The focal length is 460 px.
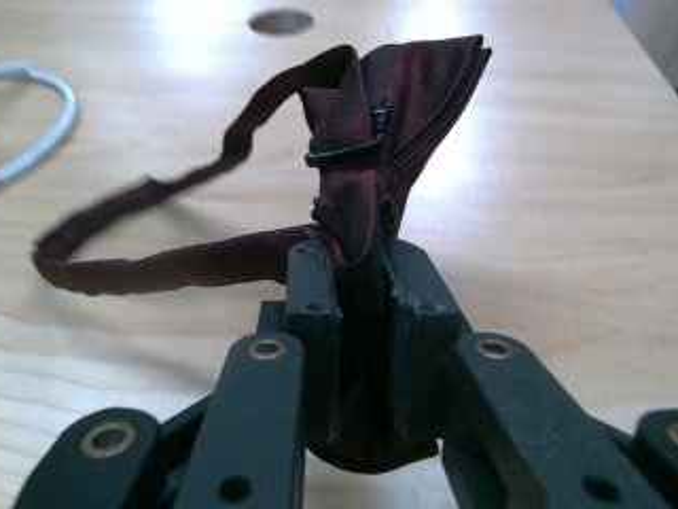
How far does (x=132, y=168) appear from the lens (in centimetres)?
22.5

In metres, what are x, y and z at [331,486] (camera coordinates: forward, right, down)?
(0.132, -0.002, 0.067)

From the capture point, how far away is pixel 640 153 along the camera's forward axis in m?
0.237

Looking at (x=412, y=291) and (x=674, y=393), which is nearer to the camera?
(x=412, y=291)

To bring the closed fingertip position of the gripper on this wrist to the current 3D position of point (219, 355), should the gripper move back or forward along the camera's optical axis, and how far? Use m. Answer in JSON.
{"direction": "forward", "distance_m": 0.046}

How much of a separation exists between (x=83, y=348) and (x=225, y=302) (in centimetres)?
5.2

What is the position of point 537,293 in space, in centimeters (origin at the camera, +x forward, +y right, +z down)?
(17.9, 7.5, 1.5)

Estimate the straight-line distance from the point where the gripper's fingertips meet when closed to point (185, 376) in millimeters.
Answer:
77

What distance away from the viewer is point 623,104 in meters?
0.268

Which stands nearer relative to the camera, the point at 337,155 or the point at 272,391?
the point at 272,391

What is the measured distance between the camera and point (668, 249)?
7.66 inches

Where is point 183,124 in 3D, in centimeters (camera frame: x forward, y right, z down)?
(25.1, -8.6, -7.2)

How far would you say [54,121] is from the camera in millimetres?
250

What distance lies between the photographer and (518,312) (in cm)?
17.3

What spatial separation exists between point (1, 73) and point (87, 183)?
136 mm

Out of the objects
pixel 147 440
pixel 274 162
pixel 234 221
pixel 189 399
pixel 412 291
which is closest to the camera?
pixel 147 440

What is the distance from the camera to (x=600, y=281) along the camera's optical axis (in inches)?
7.22

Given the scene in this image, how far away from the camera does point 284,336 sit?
0.074 m

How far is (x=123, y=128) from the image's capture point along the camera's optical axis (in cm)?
24.8

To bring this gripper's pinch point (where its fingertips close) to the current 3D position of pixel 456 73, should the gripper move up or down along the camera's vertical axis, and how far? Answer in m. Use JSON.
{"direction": "up", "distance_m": 0.050}

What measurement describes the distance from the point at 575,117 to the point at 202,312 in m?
0.224

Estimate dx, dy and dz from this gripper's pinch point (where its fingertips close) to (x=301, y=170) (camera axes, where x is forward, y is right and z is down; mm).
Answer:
(113, -22, -47)

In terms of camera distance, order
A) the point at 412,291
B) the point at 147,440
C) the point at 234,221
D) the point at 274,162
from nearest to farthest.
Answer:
the point at 147,440 < the point at 412,291 < the point at 234,221 < the point at 274,162

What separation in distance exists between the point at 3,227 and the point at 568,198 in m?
0.255

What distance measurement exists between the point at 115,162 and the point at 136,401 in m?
0.134

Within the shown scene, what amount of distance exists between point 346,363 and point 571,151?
7.90 inches

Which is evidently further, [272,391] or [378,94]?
[378,94]
